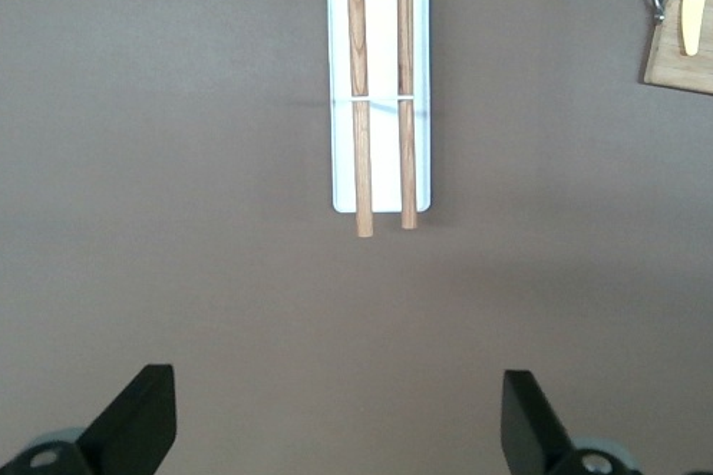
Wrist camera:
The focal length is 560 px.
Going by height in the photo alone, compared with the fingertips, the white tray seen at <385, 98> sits higher.
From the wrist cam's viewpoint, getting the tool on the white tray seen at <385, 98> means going up.
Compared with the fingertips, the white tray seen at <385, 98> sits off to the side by 19mm to the right.
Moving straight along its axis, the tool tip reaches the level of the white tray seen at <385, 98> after 353mm.
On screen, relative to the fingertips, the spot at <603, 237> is higher.
